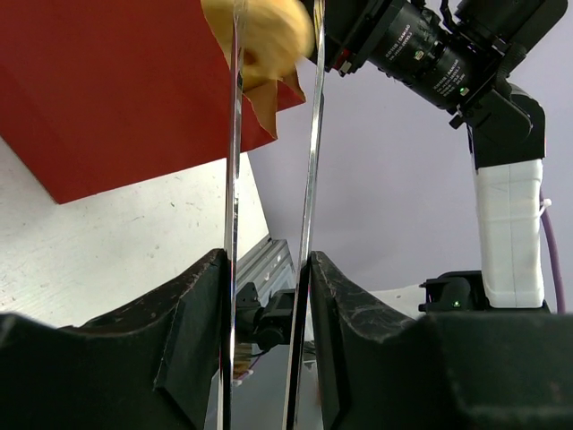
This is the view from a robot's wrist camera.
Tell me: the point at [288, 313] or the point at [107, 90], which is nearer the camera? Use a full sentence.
Looking at the point at [288, 313] and the point at [107, 90], what sits nearer the lens is the point at [107, 90].
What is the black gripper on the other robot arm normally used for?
It is normally used for grasping and holding objects so the robot can move them.
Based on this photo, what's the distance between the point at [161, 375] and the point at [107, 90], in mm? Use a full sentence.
A straight line from the point at [161, 375] to the point at [107, 90] would be 261mm long.
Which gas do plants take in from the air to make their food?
Carbon dioxide
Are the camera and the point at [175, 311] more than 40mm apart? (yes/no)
yes
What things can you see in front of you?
I can see a large red object, a yellowish item, a pale tabletop, black and white robot arm parts, a purple cable and my own gripper fingers.
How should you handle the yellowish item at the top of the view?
Grip it gently and lift it slowly, since it looks thin and could crease or tear.
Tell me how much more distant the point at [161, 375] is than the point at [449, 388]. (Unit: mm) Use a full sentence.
Along the optical axis, the point at [161, 375] is offset behind the point at [449, 388] by 38mm.
